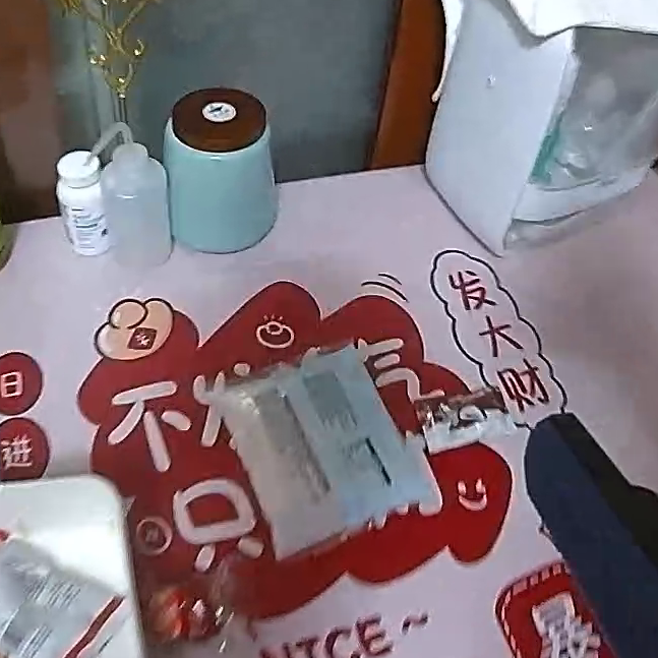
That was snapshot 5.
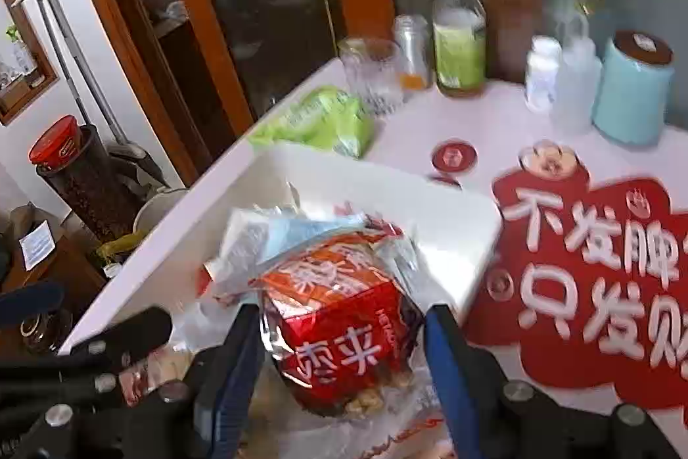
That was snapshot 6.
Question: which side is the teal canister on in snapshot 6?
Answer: right

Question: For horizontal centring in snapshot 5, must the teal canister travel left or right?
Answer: right

